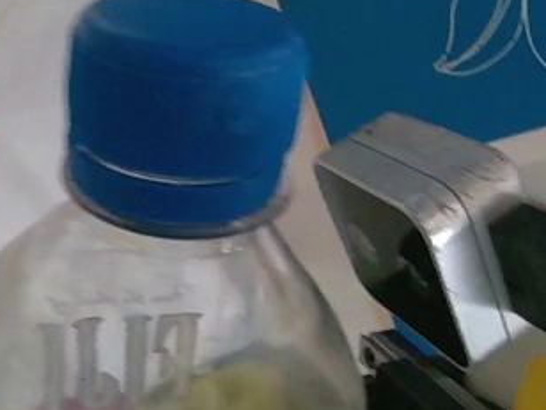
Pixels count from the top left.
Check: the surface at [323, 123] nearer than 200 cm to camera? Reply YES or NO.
YES.
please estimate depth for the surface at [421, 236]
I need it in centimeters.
13.2
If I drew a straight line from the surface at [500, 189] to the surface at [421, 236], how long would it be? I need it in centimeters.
1.6
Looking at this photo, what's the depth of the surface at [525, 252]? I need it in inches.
5.1
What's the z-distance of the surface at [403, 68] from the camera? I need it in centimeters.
68.2
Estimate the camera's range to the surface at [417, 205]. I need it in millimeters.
132
